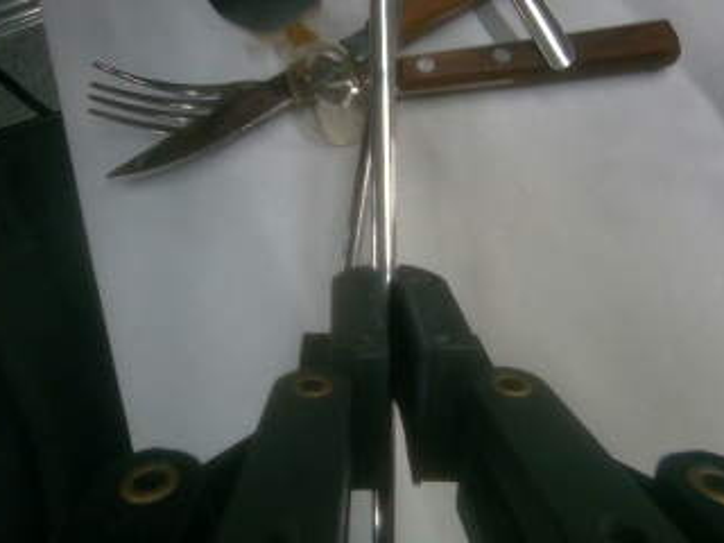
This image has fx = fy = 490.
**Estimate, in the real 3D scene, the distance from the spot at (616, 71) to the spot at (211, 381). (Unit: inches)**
6.8 in

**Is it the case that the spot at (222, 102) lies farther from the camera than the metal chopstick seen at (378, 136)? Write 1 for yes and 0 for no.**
1

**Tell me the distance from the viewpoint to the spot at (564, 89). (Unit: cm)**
17.9 cm

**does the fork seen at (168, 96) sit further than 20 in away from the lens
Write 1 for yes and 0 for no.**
0

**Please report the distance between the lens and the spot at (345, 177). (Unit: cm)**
16.9 cm

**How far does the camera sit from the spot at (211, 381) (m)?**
0.148 m

